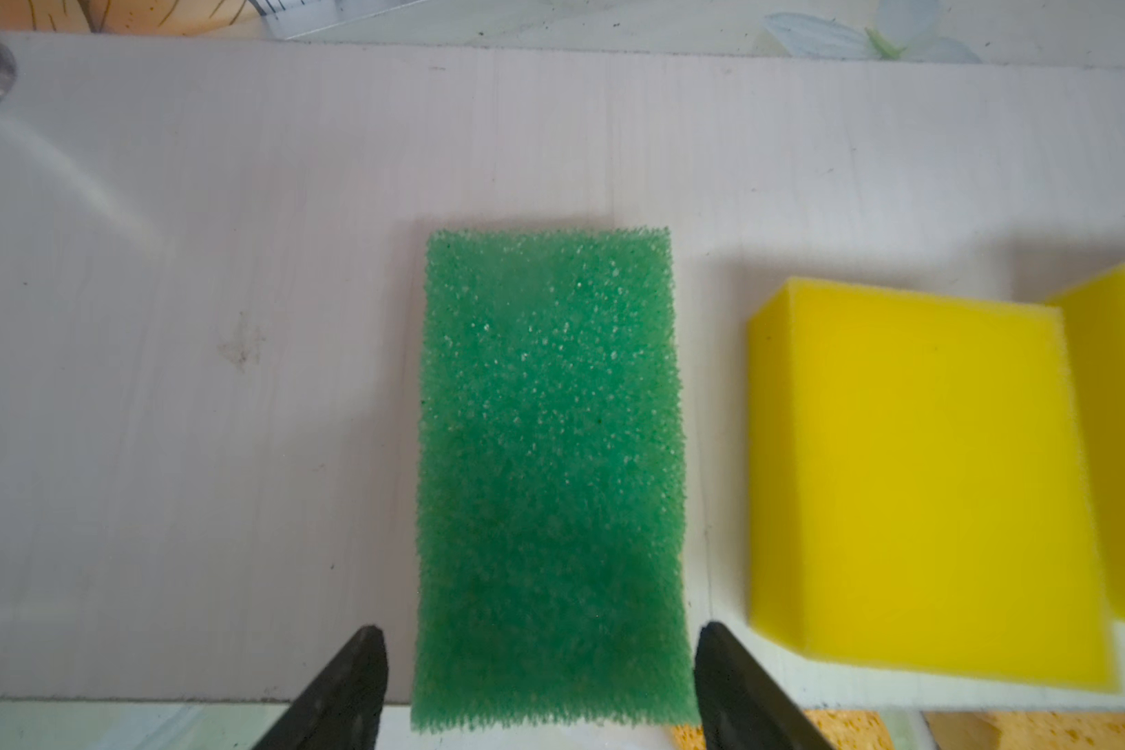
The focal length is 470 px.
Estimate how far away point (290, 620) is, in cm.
12.3
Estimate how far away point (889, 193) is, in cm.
15.7
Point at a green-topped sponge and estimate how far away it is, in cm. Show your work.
Location: (546, 478)
Edges: (419, 481), (684, 474)
Size in pixels = √((684 − 419)² + (481 − 474)²) = 265 px
Physical size ≈ 6.5 cm
Depth = focal length × physical size / size in pixels = 470 × 6.5 / 265 = 11.5 cm
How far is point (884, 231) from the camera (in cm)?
15.4
